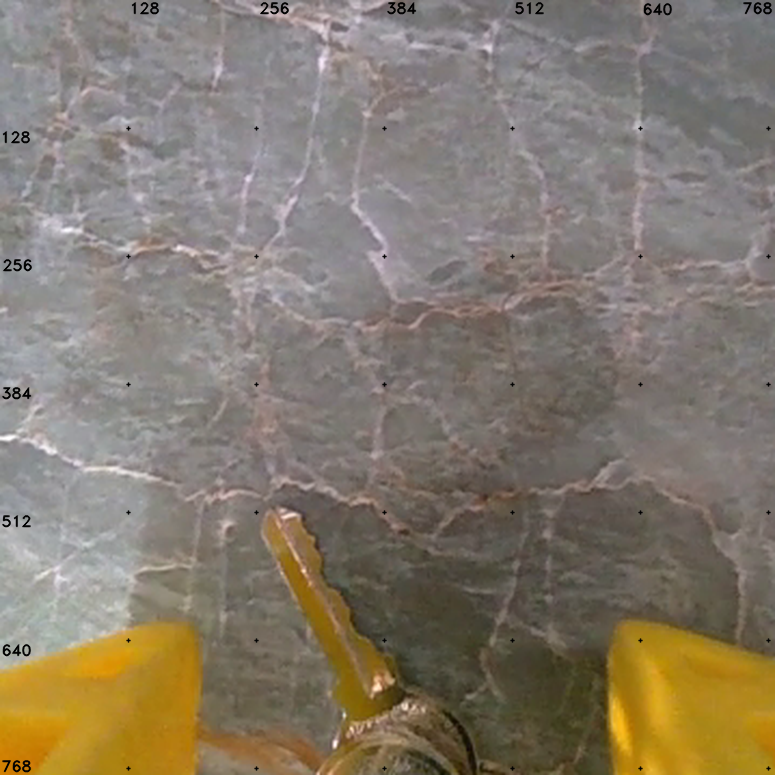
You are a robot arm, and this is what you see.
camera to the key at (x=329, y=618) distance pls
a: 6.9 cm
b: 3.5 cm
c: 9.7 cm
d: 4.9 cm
c
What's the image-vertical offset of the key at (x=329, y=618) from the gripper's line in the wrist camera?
0.2 cm up
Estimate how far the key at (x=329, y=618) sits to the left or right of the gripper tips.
0.9 cm to the left
